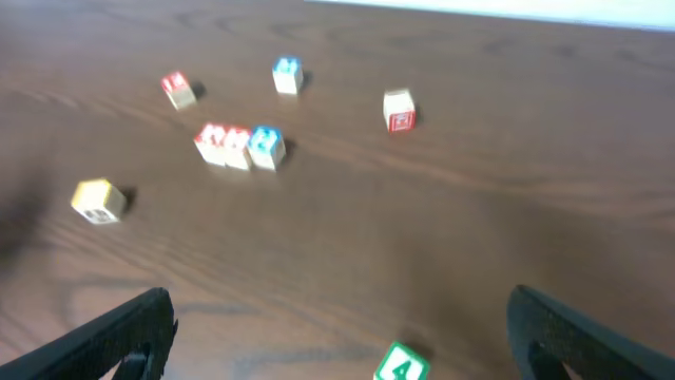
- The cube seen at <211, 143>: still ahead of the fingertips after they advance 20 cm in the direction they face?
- Yes
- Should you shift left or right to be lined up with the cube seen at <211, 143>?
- Left
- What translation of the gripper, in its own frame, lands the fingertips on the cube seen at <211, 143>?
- Left: 13.7 cm, down: 4.0 cm and forward: 29.1 cm
